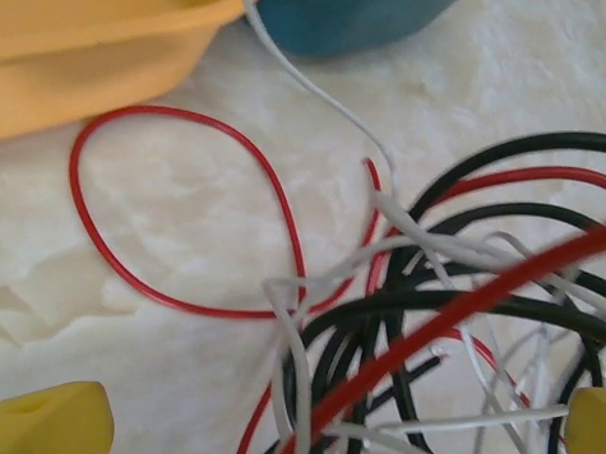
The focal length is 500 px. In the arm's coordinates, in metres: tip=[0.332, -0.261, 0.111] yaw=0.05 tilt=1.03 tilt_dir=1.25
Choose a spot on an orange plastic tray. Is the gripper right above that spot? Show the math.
Orange plastic tray: pixel (51, 19)
Where the gripper would land: (189, 439)
Gap right in the picture ≈ -0.077 m
Gap up in the picture ≈ 0.146 m
Picture right, in the arm's axes = (cos(yaw), sin(yaw)) = (cos(0.05), sin(0.05)) = (0.999, 0.050)
Picture up, in the arm's axes = (-sin(yaw), cos(yaw)) = (-0.050, 0.999)
Move = gap right * picture right + gap up * picture up = -0.077 * (0.999, 0.050) + 0.146 * (-0.050, 0.999) = (-0.084, 0.142) m
Goal = tip + move = (0.332, -0.261) + (-0.084, 0.142) = (0.248, -0.119) m
Length of the move = sqrt((-0.084)^2 + 0.142^2) = 0.165 m
Lined up (within 0.02 m)? 0.165 >= 0.02, so no
